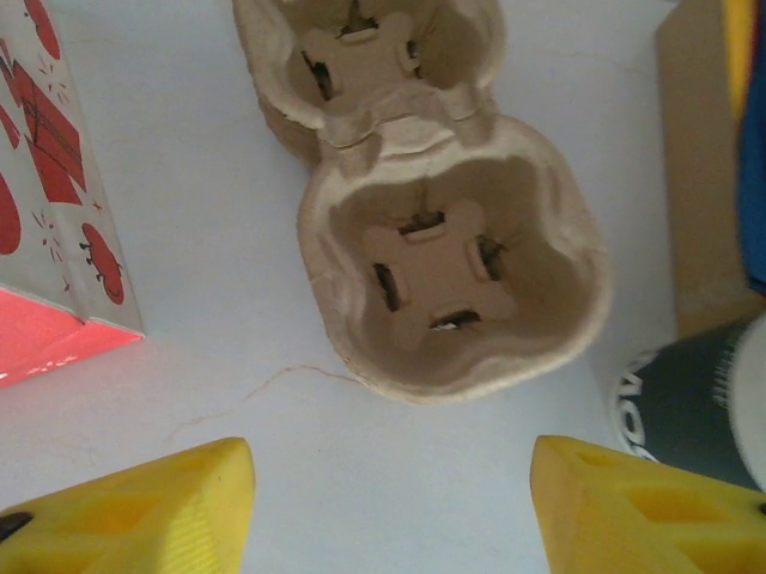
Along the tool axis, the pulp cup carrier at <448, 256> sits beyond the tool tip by 5.0 inches.
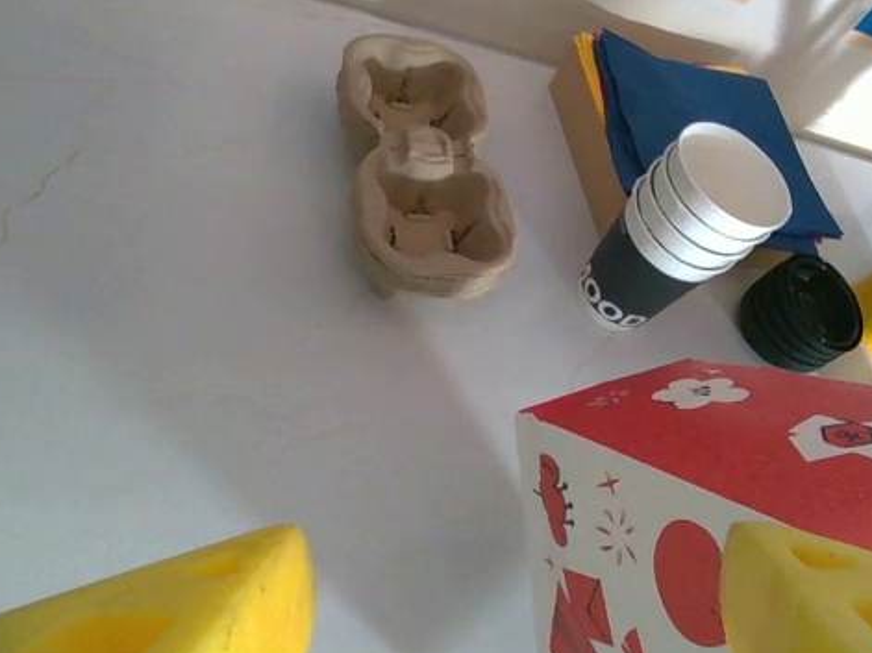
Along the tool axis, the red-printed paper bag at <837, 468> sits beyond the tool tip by 4.3 inches.
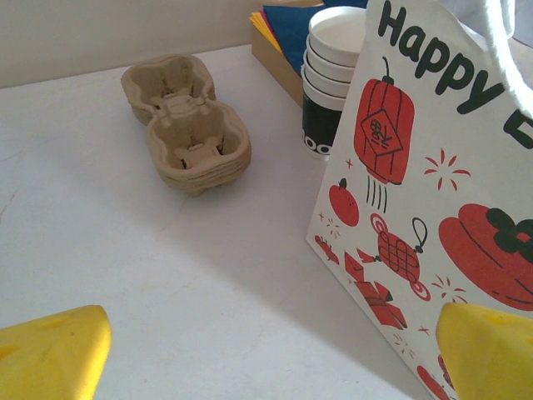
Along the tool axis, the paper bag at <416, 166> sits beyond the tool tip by 3.7 inches.
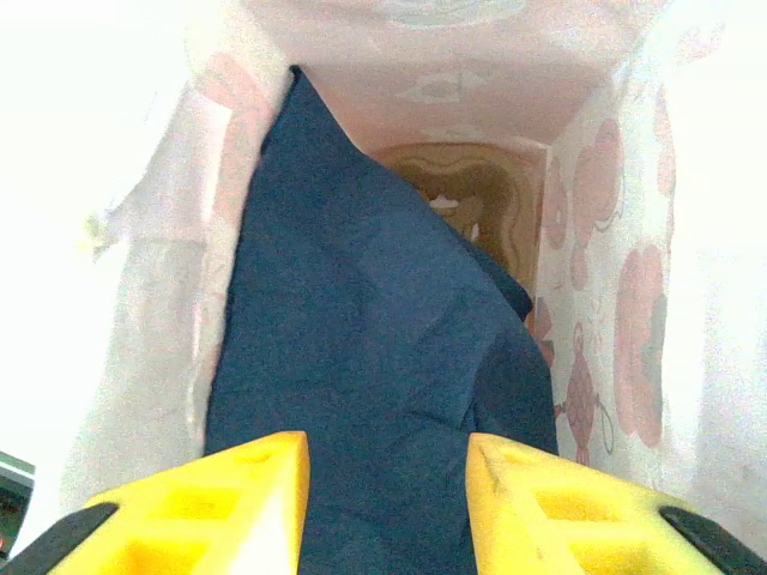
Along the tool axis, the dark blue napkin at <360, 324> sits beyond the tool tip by 3.3 inches.
